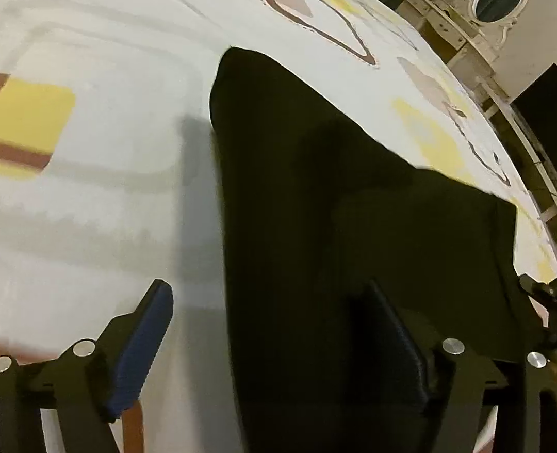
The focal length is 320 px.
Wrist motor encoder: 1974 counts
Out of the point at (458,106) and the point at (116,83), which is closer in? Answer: point at (116,83)
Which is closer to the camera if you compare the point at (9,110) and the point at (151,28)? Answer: point at (9,110)
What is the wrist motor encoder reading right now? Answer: The wrist motor encoder reads 1974 counts.
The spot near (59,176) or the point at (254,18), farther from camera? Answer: point at (254,18)
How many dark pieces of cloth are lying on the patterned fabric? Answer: There is one dark piece of cloth.
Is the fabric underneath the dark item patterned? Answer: Yes, it is.
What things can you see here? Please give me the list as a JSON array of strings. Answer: ["dark cloth", "light patterned fabric", "black gripper parts"]
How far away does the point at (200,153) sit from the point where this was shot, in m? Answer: 0.190
